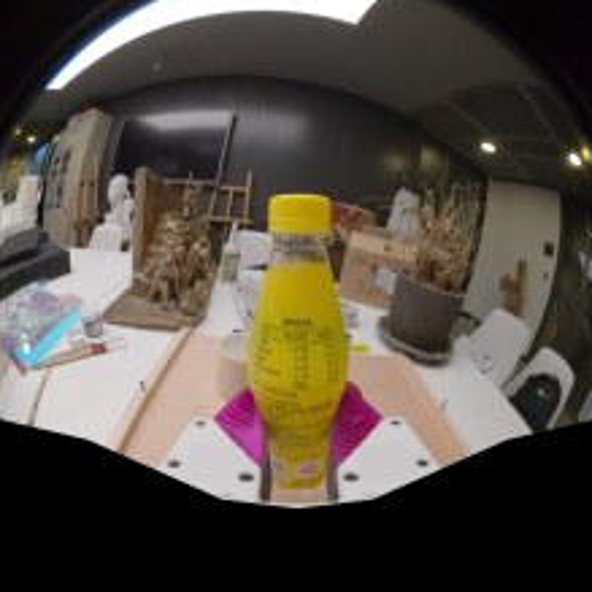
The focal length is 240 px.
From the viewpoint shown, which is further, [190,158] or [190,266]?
[190,158]

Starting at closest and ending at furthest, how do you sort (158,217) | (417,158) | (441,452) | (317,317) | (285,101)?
1. (317,317)
2. (441,452)
3. (158,217)
4. (285,101)
5. (417,158)

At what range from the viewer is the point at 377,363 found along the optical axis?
0.55 m

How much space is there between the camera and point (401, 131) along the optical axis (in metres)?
2.24

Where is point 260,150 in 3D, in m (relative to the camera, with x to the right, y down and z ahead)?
(-0.379, -1.561, 2.165)

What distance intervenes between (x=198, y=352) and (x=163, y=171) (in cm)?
244.6

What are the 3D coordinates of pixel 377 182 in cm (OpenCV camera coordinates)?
(95.7, -134.1, 245.1)

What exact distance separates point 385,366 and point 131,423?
21.59 inches

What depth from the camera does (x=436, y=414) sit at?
368 millimetres

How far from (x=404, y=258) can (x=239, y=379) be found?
2.542 ft

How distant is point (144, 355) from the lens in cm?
40.6

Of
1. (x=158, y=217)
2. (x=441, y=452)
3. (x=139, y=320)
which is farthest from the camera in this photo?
(x=158, y=217)

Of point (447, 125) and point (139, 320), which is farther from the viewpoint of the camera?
point (447, 125)

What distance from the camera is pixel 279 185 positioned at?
2.33 meters

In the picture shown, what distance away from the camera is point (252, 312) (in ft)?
2.21

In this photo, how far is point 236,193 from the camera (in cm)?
229.2

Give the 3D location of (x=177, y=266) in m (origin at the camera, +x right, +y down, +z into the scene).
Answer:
(-0.305, -0.076, 0.549)

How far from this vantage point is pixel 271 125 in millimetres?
2076

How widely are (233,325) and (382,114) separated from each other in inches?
120.84

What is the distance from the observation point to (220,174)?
2124 mm

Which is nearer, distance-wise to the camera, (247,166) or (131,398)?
(131,398)

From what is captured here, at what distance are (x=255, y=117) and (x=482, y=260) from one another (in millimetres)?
4130

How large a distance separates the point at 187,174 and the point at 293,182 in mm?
1149
